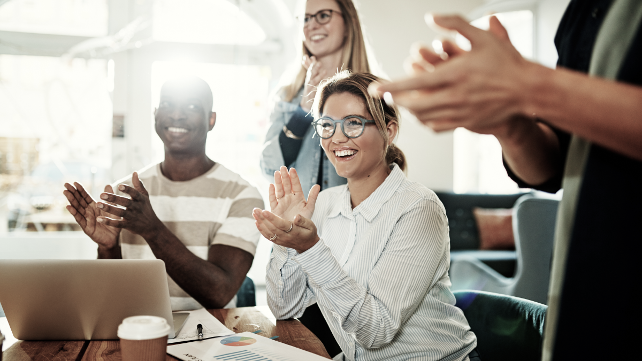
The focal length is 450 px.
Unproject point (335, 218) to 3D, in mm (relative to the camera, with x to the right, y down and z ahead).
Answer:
(48, 124, 1461)

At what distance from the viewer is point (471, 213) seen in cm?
443

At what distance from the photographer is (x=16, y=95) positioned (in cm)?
381

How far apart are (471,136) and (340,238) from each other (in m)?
4.18

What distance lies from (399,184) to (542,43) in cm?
437

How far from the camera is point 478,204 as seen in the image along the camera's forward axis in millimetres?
4480

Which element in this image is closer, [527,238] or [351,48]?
[351,48]

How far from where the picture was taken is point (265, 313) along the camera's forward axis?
1334 mm

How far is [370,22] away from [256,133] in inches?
67.5

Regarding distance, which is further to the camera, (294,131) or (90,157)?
(90,157)

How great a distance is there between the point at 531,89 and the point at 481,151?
4.88 m

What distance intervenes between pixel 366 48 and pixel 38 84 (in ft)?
10.4

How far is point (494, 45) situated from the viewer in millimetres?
499

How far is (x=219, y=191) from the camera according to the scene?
5.80ft

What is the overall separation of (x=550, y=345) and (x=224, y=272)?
1127 mm

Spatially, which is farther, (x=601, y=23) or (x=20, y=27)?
(x=20, y=27)

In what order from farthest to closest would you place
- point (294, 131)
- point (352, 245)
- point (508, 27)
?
1. point (508, 27)
2. point (294, 131)
3. point (352, 245)

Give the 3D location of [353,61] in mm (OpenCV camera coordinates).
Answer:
(147, -531, 2000)

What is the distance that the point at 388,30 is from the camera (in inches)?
184

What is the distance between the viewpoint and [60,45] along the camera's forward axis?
3875 millimetres

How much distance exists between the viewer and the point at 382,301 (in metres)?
1.10

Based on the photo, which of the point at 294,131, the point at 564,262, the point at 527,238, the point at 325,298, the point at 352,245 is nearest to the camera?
the point at 564,262

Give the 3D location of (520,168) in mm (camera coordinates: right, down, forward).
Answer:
(338, -20, 762)
